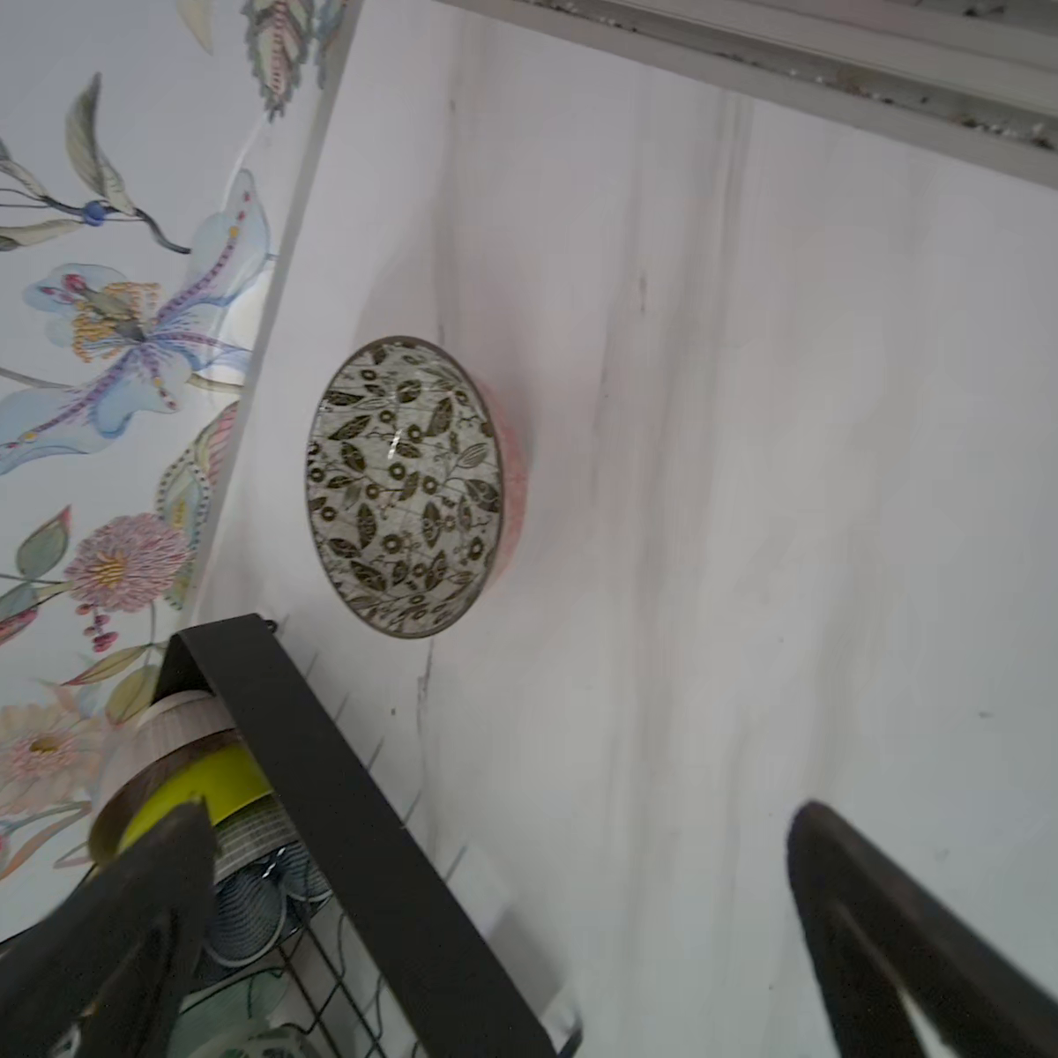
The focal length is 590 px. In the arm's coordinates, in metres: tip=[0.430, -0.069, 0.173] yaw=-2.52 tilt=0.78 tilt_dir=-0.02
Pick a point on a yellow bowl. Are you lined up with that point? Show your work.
Yellow bowl: at (224, 780)
Spot straight below the gripper: (751, 634)
Error right in the picture ≈ -0.243 m
Error up in the picture ≈ -0.094 m
Picture right, in the arm's axes = (cos(yaw), sin(yaw)) = (cos(-2.52), sin(-2.52)) = (-0.813, -0.582)
Picture up, in the arm's axes = (-sin(yaw), cos(yaw)) = (0.582, -0.813)
Move = error right · picture right + error up · picture up = -0.243 · (-0.813, -0.582) + (-0.094) · (0.582, -0.813) = (0.143, 0.218) m
Target = tip + move = (0.430, -0.069) + (0.143, 0.218) = (0.573, 0.149) m
Distance to move = √(0.143² + 0.218²) = 0.261 m
Lined up (within 0.02 m)? 0.261 ≥ 0.02, so no
